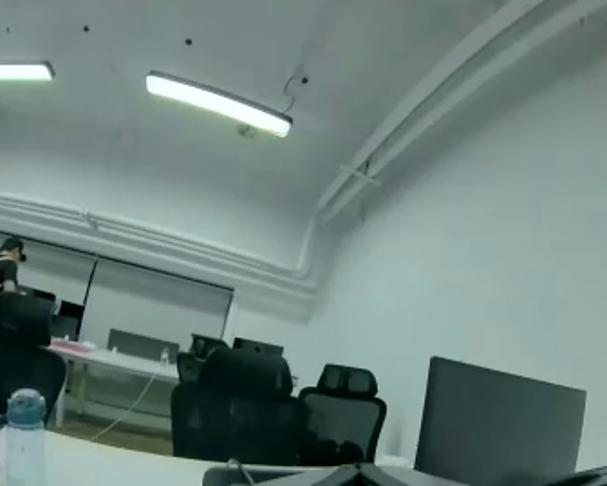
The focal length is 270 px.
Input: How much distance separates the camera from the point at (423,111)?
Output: 1.80 m
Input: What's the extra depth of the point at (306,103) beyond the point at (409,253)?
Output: 0.78 m
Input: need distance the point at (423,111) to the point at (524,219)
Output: 1.09 m
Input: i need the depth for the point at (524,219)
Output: 1.07 m
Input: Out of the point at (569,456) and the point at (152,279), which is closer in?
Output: the point at (569,456)
